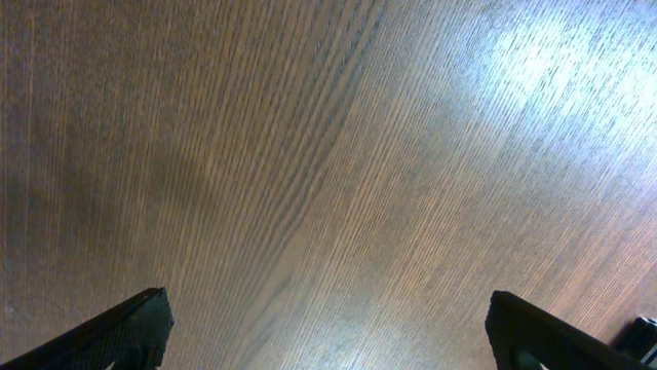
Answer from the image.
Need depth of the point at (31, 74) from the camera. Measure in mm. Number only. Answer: 152
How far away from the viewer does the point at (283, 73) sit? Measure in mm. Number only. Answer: 167
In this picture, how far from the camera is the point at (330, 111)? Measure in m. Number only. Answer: 0.178
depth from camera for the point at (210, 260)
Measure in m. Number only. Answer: 0.203
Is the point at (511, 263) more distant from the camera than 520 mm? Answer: No
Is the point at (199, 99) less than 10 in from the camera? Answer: Yes
